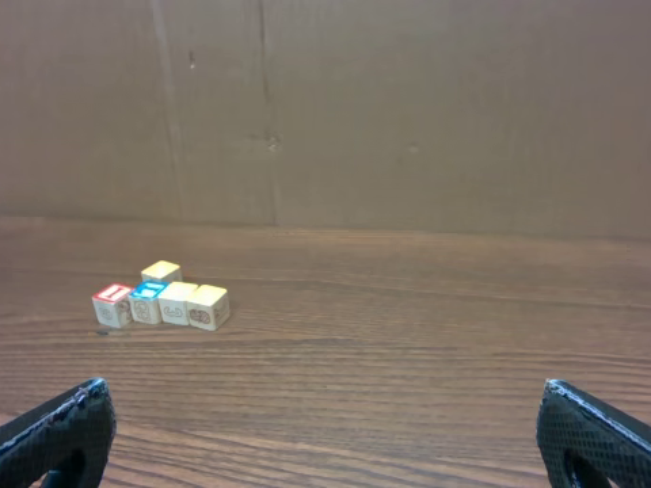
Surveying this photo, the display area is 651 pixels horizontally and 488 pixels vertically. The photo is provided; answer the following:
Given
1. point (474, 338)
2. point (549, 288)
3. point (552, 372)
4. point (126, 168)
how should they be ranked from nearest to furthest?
point (552, 372)
point (474, 338)
point (549, 288)
point (126, 168)

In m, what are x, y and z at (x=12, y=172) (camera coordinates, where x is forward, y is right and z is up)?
(0.699, -0.503, 0.115)

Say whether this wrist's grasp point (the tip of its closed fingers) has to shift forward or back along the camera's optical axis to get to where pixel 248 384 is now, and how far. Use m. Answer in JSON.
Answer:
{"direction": "forward", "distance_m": 0.265}

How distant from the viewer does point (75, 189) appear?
2.264ft

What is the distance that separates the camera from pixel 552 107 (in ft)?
1.737

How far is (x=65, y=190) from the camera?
2.275ft

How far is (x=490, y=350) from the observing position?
0.390 metres

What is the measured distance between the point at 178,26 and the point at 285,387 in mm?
472

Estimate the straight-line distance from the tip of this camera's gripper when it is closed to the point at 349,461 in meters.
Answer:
0.227

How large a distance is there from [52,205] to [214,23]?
40.7cm

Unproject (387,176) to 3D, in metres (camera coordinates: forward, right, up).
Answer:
(0.599, 0.084, 0.091)

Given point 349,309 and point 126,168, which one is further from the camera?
point 126,168

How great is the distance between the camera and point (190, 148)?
2.060 feet

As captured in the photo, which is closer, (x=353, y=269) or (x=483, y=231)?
(x=353, y=269)

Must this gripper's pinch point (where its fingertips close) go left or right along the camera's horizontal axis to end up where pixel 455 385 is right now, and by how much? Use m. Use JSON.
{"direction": "right", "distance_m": 0.105}

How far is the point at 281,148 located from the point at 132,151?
0.749ft

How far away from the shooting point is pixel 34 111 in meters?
0.647

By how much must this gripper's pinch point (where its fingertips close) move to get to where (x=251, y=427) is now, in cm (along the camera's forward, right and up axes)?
(22.5, -5.3, -9.9)

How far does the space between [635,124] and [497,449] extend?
440 millimetres

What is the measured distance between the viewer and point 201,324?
427mm

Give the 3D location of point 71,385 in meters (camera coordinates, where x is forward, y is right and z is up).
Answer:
(0.361, -0.211, -0.117)

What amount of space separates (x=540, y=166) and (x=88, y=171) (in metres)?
0.649

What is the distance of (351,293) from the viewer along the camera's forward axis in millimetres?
482

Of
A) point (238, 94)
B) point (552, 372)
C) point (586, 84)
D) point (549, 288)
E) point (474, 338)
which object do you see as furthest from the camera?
point (238, 94)

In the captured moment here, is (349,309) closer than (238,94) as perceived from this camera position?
Yes

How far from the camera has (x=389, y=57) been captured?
0.536 meters

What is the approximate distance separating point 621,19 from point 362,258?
1.286ft
